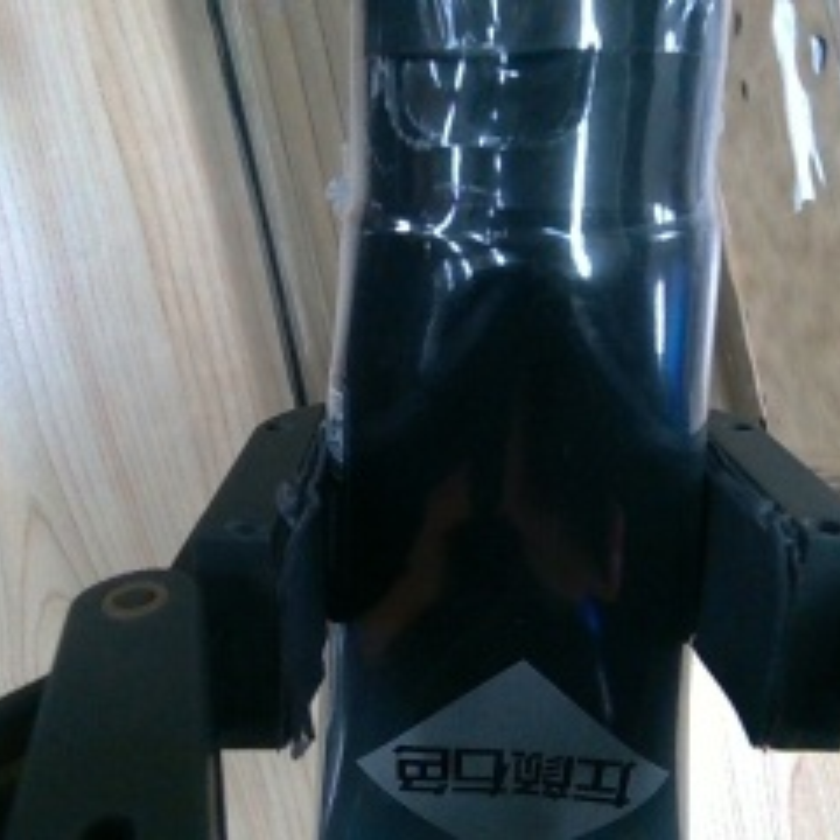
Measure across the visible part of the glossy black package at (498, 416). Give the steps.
Physical size ≈ 4.1 cm
Endpoints: (331, 407), (701, 429)
Size in the image = √((701 − 331)² + (429 − 407)²) = 371 px
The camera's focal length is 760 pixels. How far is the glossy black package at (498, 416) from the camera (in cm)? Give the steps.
Depth = focal length × physical size / size in the image = 760 × 4.1 / 371 = 8.4 cm
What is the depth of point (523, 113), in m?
0.073
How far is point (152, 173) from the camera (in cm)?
25.0
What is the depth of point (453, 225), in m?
0.077
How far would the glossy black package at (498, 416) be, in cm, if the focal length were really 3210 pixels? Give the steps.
Depth = focal length × physical size / size in the image = 3210 × 4.1 / 371 = 35.5 cm
